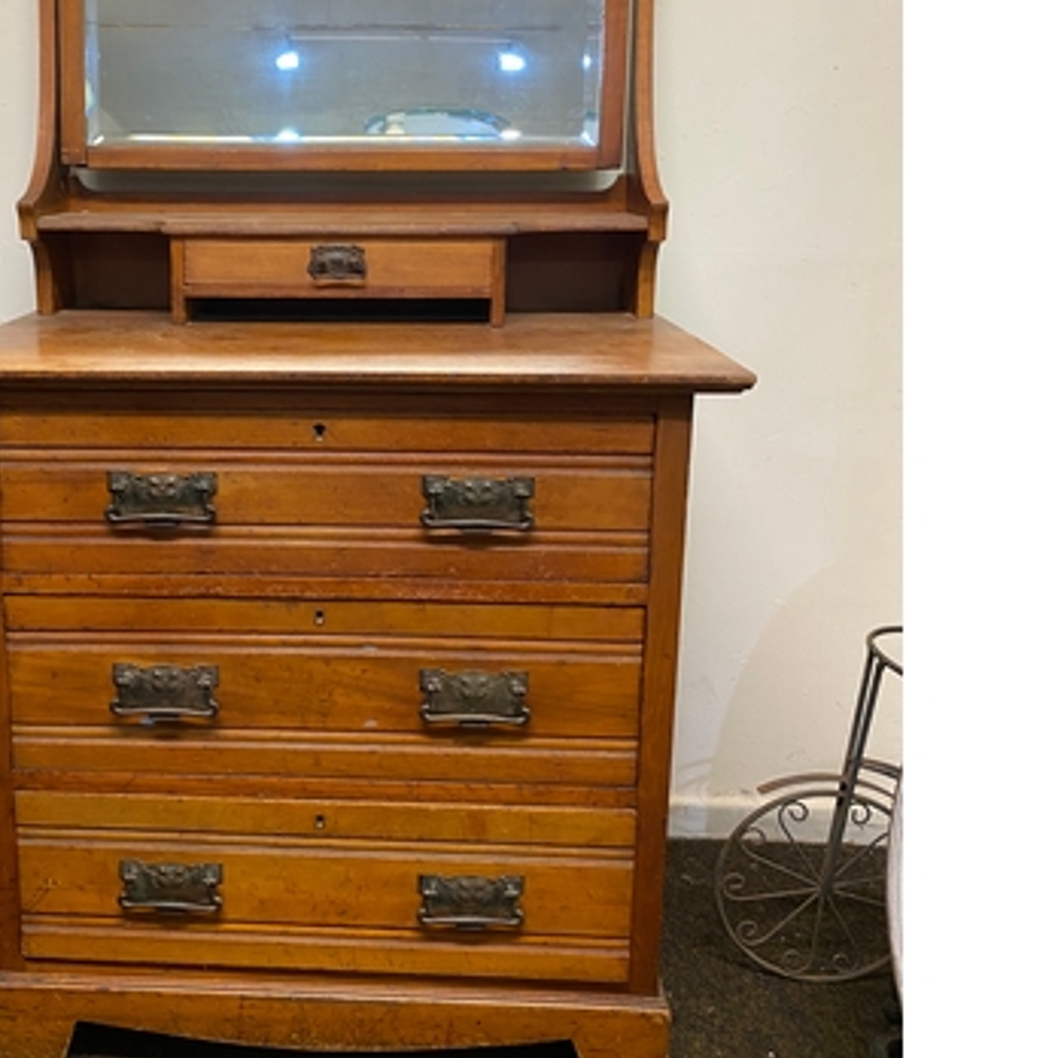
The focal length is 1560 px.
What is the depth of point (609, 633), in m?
1.62
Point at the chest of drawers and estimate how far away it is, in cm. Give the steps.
Position in the image: (329, 679)
Edges: (238, 326), (421, 1044)
Size in the image = sqrt((421 - 238)^2 + (1044 - 326)^2) = 741 px
Real size ≈ 78.2 cm
Depth = focal length * real size / size in the image = 1560 * 78.2 / 741 = 164.6 cm
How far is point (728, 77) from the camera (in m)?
1.95
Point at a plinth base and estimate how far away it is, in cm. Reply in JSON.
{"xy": [326, 1016], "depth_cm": 169.4}
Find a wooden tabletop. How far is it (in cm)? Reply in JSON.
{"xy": [329, 354], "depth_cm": 161.5}
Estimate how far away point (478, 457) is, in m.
1.59
